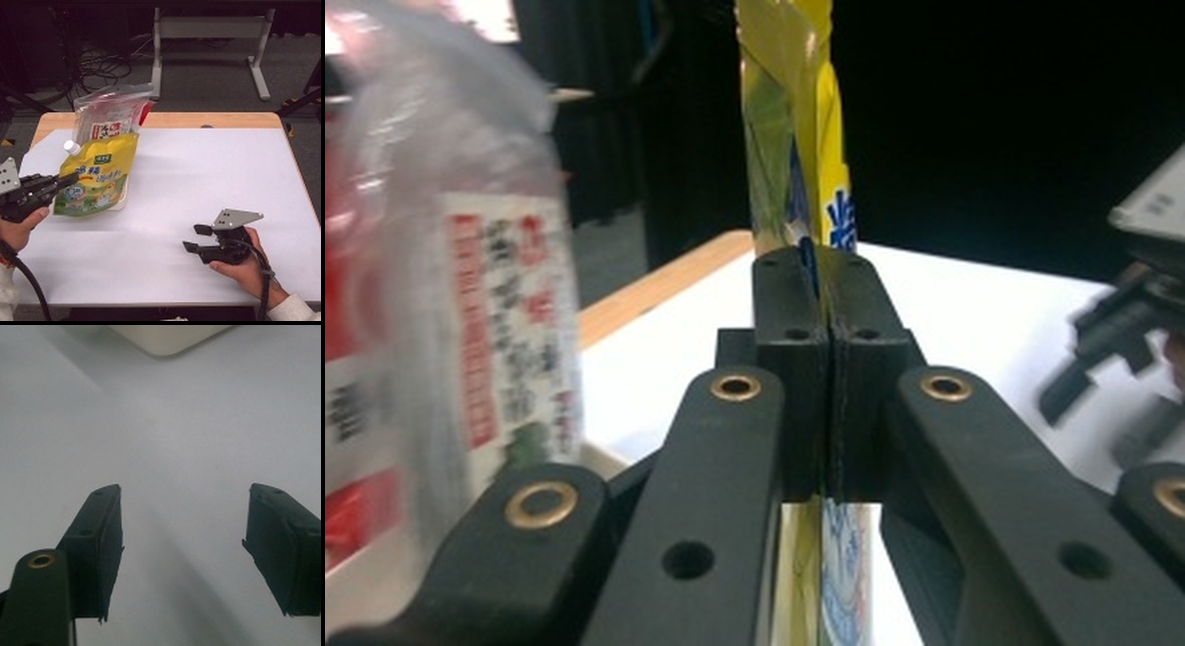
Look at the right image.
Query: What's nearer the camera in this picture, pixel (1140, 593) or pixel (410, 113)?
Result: Pixel (1140, 593).
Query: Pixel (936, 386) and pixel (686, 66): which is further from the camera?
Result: Pixel (686, 66).
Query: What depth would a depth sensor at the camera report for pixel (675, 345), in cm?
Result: 52.1 cm.
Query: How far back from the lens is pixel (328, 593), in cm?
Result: 23.9 cm.
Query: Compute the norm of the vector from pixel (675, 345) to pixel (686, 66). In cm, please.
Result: 114.9 cm.
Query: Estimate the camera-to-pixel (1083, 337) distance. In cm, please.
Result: 34.8 cm.
